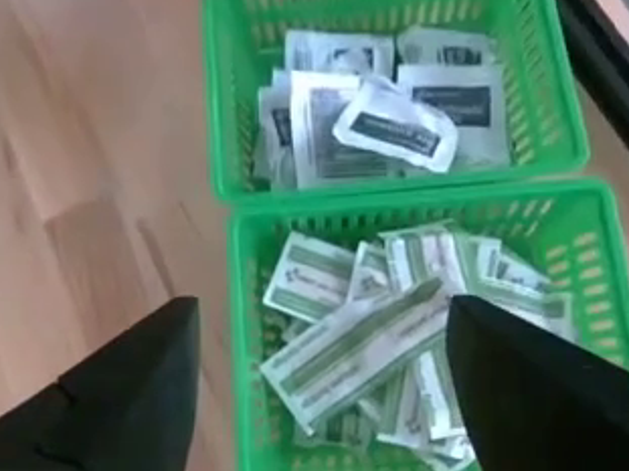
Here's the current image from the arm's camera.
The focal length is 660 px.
Input: Depth order question: does the point at <340, 164> come after the point at <168, 419> going away from the camera? Answer yes or no.
Output: Yes.
Input: Depth order question: does the point at <571, 409> come after the point at <520, 189> going away from the camera? Answer yes or no.
Output: No.
Input: So is the point at <528, 23> further from the camera than 0.13 m, would you say? Answer yes or no.
Output: Yes.
Input: How far off is the point at <506, 445> from the point at <23, 17> in m? Digits only.
Output: 0.359
Input: Give me the range from the camera to the point at <23, 17>. In m, please. Digits only.
Output: 0.353
